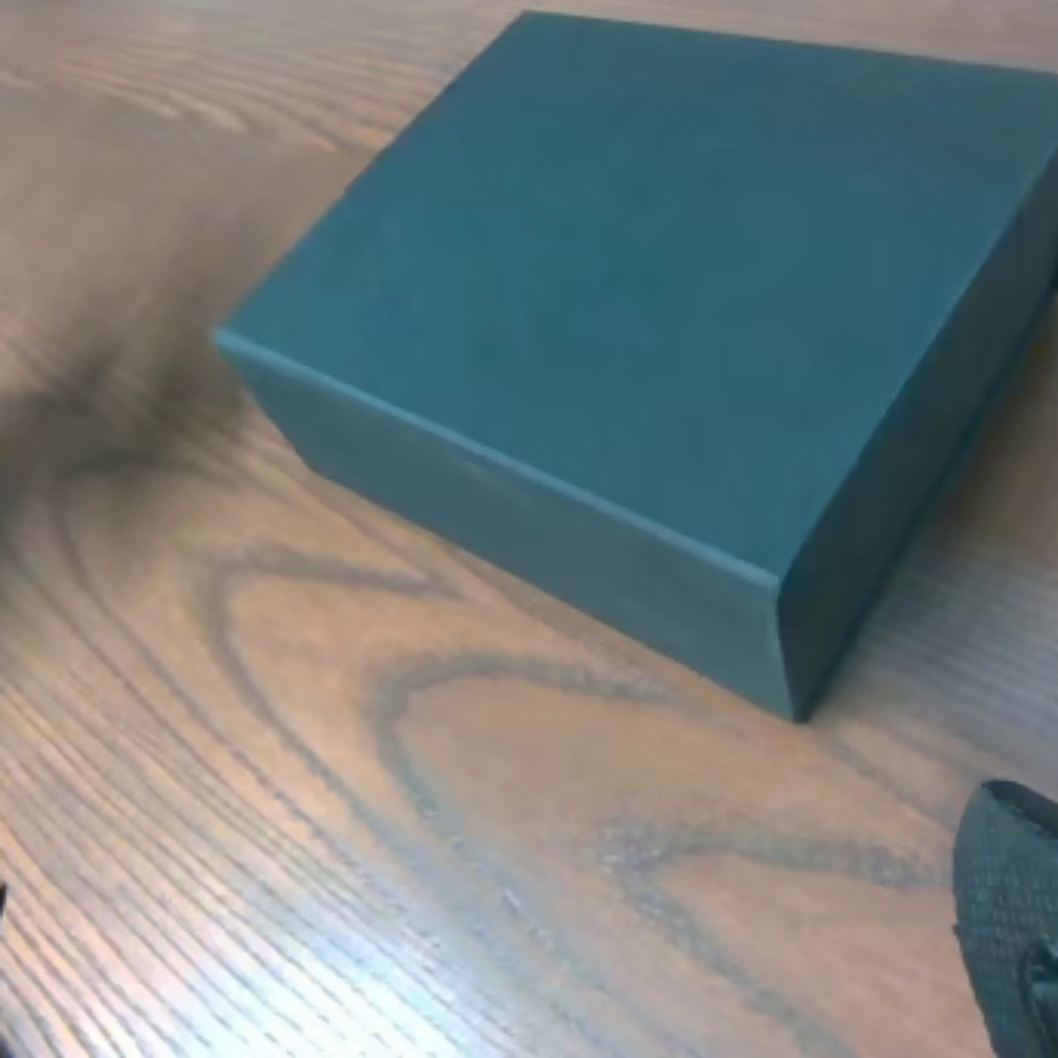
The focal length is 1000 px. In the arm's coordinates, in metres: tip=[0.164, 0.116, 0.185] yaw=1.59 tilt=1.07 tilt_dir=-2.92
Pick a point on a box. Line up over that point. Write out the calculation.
Box: pixel (632, 336)
Going straight down, the gripper lands: below the picture
Error right in the picture ≈ 0.009 m
Error up in the picture ≈ 0.161 m
Picture right, in the arm's axes = (cos(yaw), sin(yaw)) = (cos(1.59), sin(1.59)) = (-0.019, 1.000)
Picture up, in the arm's axes = (-sin(yaw), cos(yaw)) = (-1.000, -0.019)
Move = error right × picture right + error up × picture up = 0.009 × (-0.019, 1.000) + 0.161 × (-1.000, -0.019) = (-0.161, 0.006) m
Goal = tip + move = (0.164, 0.116) + (-0.161, 0.006) = (0.003, 0.122) m
Distance to move = √((-0.161)² + 0.006²) = 0.161 m
Lined up to begin with (within 0.02 m)? 0.161 ≥ 0.02, so no
